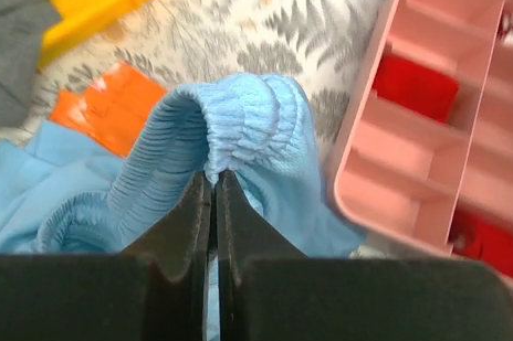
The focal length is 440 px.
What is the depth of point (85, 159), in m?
0.393
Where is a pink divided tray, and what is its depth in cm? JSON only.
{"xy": [508, 169], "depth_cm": 44.7}
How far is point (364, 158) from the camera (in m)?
0.413
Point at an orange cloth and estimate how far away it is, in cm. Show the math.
Location: (112, 110)
Edges: (86, 135), (129, 66)
Span in pixels = sqrt((129 - 86)^2 + (135 - 66)^2) = 81 px
Real span ≈ 8.2 cm
Depth = focal length * real span / span in pixels = 440 * 8.2 / 81 = 44.5 cm
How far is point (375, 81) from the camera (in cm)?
43.7
